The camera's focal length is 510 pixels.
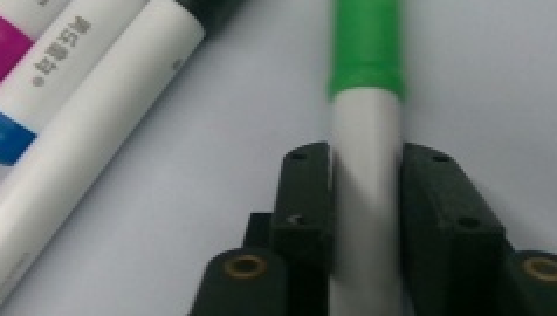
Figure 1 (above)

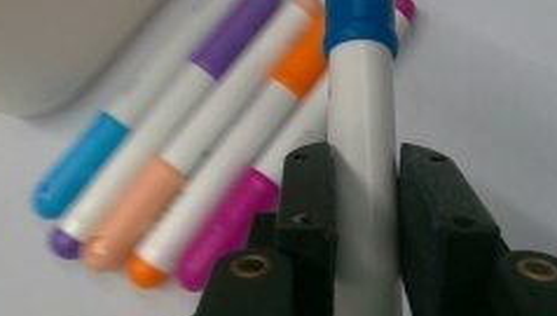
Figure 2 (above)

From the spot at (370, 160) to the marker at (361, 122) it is 1.0 centimeters.
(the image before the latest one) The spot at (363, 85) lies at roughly 9.3 centimeters from the camera.
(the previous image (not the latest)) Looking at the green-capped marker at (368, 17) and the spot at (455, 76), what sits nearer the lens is the green-capped marker at (368, 17).
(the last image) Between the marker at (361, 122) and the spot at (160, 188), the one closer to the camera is the marker at (361, 122).
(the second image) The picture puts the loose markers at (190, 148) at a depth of 19.5 centimeters.
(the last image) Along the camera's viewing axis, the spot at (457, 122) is 18.4 centimeters out.
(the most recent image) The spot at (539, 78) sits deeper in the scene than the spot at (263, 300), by 11.6 centimeters.
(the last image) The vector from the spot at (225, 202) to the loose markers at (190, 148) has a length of 2.7 centimeters.
